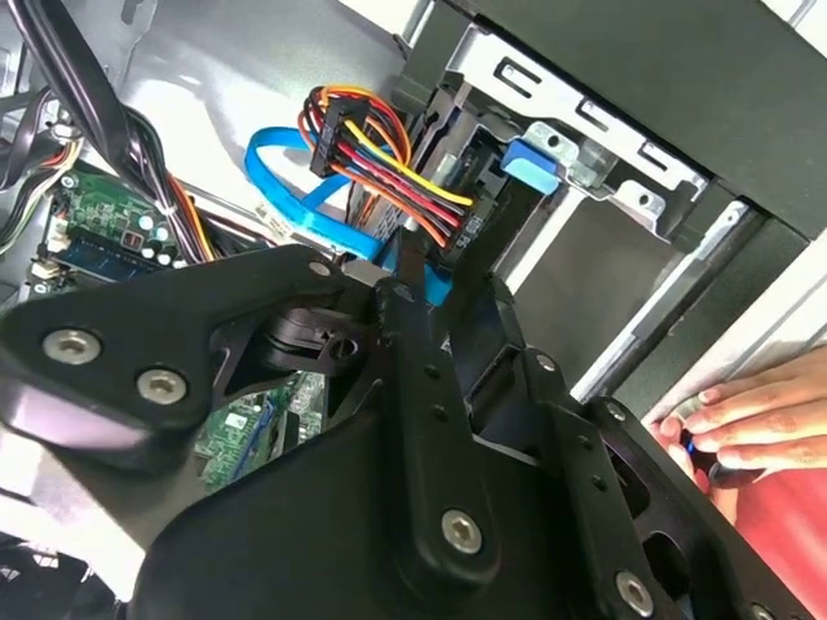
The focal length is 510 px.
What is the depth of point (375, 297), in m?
0.115
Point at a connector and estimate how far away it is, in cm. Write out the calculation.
Location: (345, 109)
Opposite edges: (325, 177), (351, 99)
Size in the image = √((351 - 325)² + (177 - 99)²) = 82 px
True size ≈ 2.4 cm
Distance from the camera = focal length · true size / size in the image = 510 · 2.4 / 82 = 14.9 cm
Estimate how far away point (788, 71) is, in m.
0.127
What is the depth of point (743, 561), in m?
0.086
